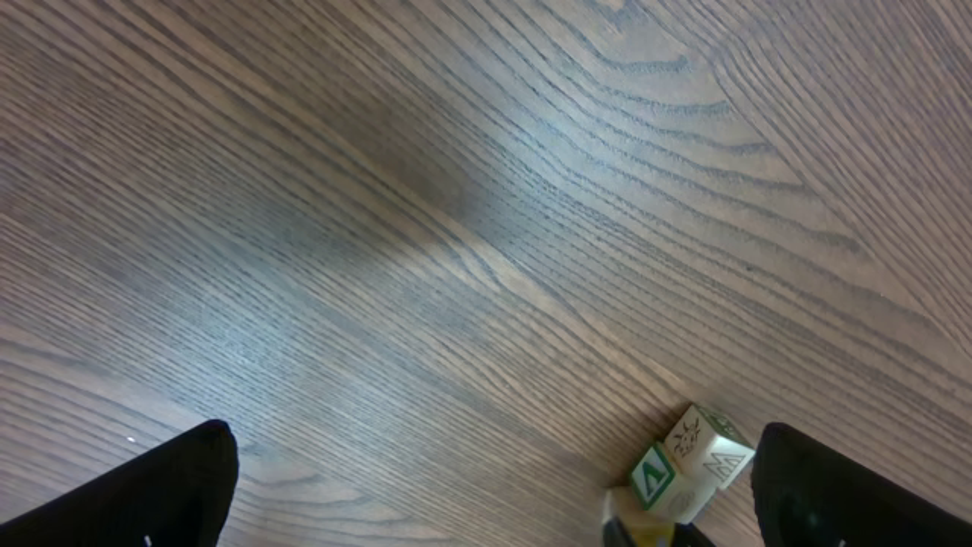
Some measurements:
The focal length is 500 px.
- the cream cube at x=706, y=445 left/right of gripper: right
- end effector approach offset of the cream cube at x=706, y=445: 13 centimetres
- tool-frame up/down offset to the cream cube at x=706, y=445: down by 13 centimetres
